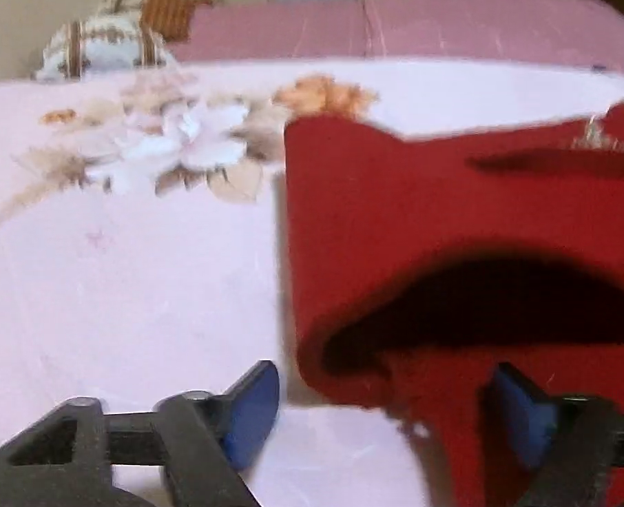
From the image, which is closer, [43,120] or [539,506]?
[539,506]

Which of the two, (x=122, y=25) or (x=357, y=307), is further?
(x=122, y=25)

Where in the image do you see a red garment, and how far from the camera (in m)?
[593, 213], 0.178 m

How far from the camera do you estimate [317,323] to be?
0.142 meters

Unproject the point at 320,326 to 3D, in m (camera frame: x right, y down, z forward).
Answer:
(0.002, 0.020, 0.142)

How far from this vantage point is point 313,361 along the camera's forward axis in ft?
0.476

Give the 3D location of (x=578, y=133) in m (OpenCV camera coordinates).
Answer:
(0.154, -0.071, 0.267)

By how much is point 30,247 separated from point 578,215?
0.807 ft

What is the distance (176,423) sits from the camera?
9.0 centimetres

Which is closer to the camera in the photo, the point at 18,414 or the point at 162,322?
the point at 18,414

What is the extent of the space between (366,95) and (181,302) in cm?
22.2

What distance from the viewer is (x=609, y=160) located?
211 millimetres

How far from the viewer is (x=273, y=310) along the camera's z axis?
0.192m

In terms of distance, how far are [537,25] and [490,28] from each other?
20.4 centimetres

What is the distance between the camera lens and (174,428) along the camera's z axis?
0.289 ft

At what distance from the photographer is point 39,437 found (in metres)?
0.084

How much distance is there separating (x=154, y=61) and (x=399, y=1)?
89.0 cm

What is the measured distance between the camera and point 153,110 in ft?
1.141
